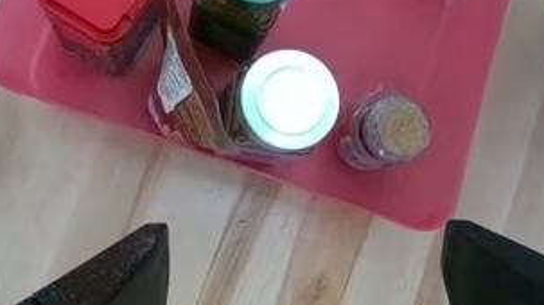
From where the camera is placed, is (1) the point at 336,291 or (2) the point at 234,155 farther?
(1) the point at 336,291

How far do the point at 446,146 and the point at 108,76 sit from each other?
7.99 inches

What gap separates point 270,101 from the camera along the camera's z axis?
25.3cm

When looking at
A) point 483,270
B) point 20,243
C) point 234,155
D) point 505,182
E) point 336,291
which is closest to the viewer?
point 483,270

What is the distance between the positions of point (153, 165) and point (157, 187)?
0.043 feet

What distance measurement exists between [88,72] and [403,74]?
0.655ft

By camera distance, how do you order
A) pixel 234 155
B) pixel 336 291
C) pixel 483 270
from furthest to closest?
pixel 336 291, pixel 234 155, pixel 483 270

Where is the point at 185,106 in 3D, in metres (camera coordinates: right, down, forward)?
(-0.040, -0.021, 0.269)

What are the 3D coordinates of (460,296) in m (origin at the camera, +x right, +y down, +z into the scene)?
(0.032, 0.024, 0.100)

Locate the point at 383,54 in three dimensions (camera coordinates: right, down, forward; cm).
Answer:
(7.3, -6.4, 38.4)

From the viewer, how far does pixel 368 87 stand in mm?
380

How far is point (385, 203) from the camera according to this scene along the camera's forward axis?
36.5 cm

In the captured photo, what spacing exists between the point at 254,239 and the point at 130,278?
27.7cm

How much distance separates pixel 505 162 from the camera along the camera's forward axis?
396 mm

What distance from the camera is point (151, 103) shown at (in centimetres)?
33.3

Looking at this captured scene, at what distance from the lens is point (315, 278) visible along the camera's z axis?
361 millimetres

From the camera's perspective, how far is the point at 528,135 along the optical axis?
15.83 inches

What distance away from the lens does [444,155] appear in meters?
0.34

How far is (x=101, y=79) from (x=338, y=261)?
0.597 ft

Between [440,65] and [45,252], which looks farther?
[440,65]

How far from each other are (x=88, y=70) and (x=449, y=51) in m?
0.23

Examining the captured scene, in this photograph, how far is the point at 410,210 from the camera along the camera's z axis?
1.133ft
